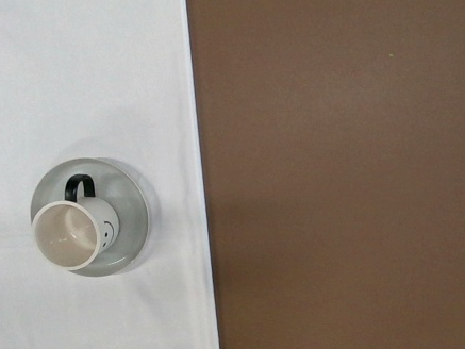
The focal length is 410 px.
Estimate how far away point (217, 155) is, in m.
0.617
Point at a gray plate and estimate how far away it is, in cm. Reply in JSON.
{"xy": [115, 186], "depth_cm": 62.8}
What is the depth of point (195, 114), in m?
0.607
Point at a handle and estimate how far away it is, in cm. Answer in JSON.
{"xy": [72, 184], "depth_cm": 58.0}
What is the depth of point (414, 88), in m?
0.585
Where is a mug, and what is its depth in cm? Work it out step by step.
Location: (75, 229)
Edges: (42, 251), (105, 200)
Apparent size = sqrt((105 - 42)^2 + (251 - 200)^2) = 81 px
True size: about 11.2 cm
Depth = focal length * true size / apparent size = 410 * 11.2 / 81 = 56.7 cm
